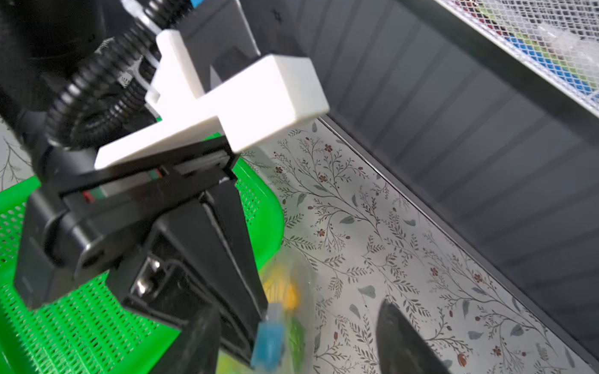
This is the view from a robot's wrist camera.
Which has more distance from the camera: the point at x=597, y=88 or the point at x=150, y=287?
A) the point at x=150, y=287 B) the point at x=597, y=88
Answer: B
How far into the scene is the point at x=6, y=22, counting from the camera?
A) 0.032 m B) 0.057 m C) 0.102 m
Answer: C
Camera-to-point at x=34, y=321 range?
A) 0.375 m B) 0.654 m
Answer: A
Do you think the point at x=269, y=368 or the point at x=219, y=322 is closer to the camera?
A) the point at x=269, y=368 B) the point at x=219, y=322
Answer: B
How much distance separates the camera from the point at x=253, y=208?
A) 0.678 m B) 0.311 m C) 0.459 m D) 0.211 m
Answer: C
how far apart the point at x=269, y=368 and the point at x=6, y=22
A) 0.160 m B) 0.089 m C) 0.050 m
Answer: A
